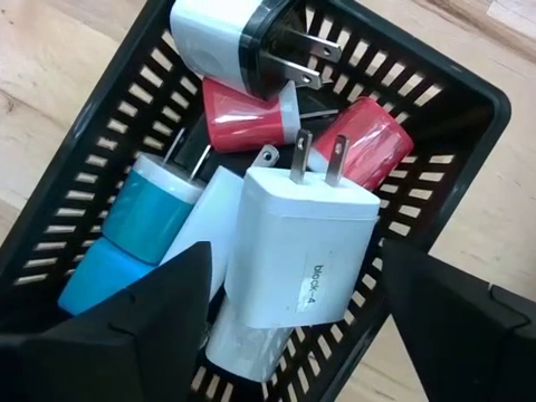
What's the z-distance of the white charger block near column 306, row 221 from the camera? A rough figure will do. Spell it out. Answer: One hundred four millimetres
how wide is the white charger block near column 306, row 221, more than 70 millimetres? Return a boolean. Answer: False
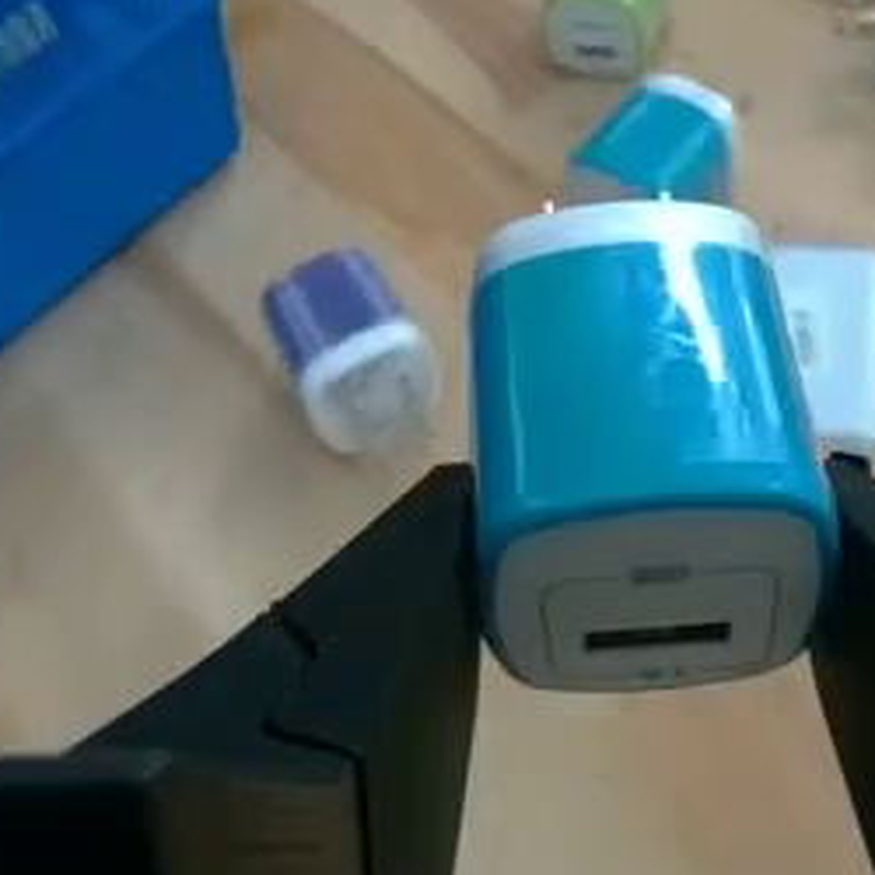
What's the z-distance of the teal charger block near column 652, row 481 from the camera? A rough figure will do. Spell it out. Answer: Eighty-seven millimetres
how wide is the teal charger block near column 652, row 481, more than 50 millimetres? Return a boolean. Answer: False
